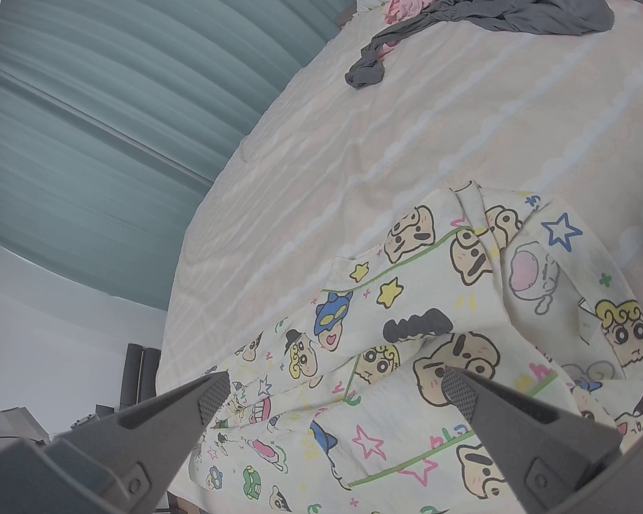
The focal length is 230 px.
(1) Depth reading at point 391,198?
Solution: 0.227 metres
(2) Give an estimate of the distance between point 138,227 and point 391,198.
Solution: 2.022 metres
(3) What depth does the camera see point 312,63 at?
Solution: 0.851 metres
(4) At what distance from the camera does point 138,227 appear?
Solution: 1.521 metres
